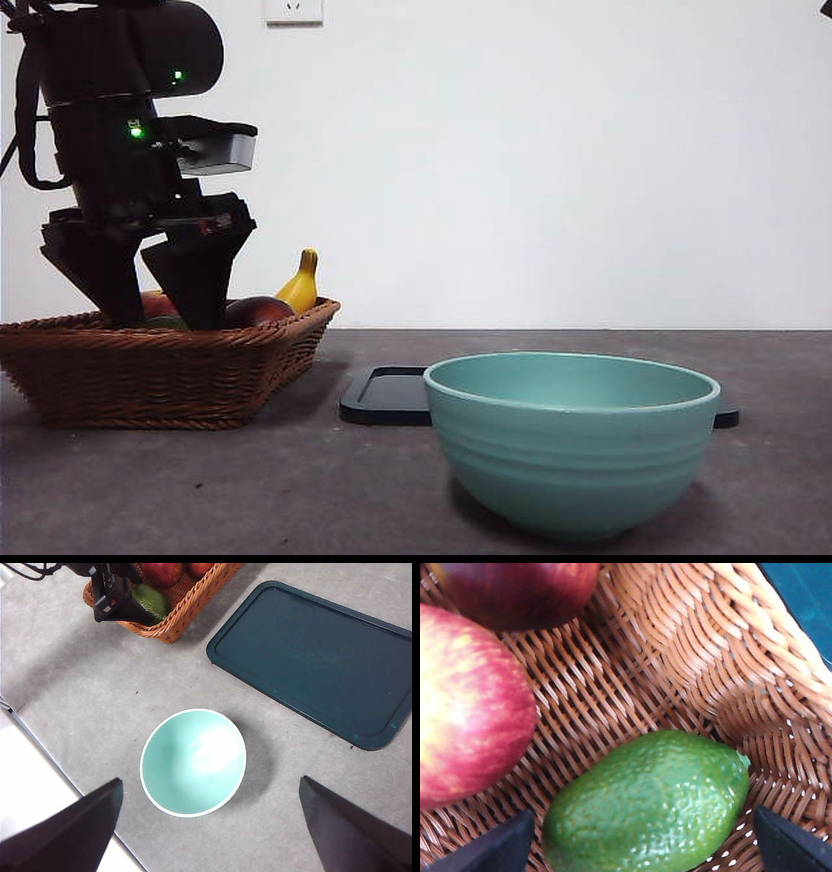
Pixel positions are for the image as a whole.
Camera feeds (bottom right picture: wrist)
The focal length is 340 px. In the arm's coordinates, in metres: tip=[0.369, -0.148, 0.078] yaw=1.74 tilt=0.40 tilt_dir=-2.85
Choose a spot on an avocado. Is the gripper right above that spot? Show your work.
Avocado: pixel (647, 810)
Where the gripper would land: (647, 816)
Error right in the image ≈ 0.001 m
Error up in the image ≈ 0.004 m
Image right, in the arm's axes = (cos(yaw), sin(yaw)) = (cos(1.74), sin(1.74)) = (-0.168, 0.986)
Image up, in the arm's axes = (-sin(yaw), cos(yaw)) = (-0.986, -0.168)
Move = error right × image right + error up × image up = 0.001 × (-0.168, 0.986) + 0.004 × (-0.986, -0.168) = (-0.004, 0.000) m
New position = tip + move = (0.369, -0.148) + (-0.004, 0.000) = (0.365, -0.148) m
Length of the move = √((-0.004)² + 0.000²) = 0.004 m
Lined up (within 0.02 m)? 0.004 < 0.02, so yes
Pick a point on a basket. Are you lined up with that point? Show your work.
Basket: pixel (699, 654)
Where the gripper would land: (647, 816)
Error right in the image ≈ 0.021 m
Error up in the image ≈ 0.063 m
Image right, in the arm's axes = (cos(yaw), sin(yaw)) = (cos(1.74), sin(1.74)) = (-0.168, 0.986)
Image up, in the arm's axes = (-sin(yaw), cos(yaw)) = (-0.986, -0.168)
Move = error right × image right + error up × image up = 0.021 × (-0.168, 0.986) + 0.063 × (-0.986, -0.168) = (-0.066, 0.010) m
New position = tip + move = (0.369, -0.148) + (-0.066, 0.010) = (0.303, -0.138) m
Length of the move = √((-0.066)² + 0.010²) = 0.067 m
Lined up (within 0.02 m)? 0.067 ≥ 0.02, so no
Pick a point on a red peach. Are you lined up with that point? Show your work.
Red peach: pixel (462, 705)
Where the gripper would land: (647, 816)
Error right in the image ≈ -0.058 m
Error up in the image ≈ 0.038 m
Image right, in the arm's axes = (cos(yaw), sin(yaw)) = (cos(1.74), sin(1.74)) = (-0.168, 0.986)
Image up, in the arm's axes = (-sin(yaw), cos(yaw)) = (-0.986, -0.168)
Move = error right × image right + error up × image up = -0.058 × (-0.168, 0.986) + 0.038 × (-0.986, -0.168) = (-0.028, -0.064) m
New position = tip + move = (0.369, -0.148) + (-0.028, -0.064) = (0.341, -0.212) m
Length of the move = √((-0.028)² + (-0.064)²) = 0.070 m
Lined up (within 0.02 m)? 0.070 ≥ 0.02, so no
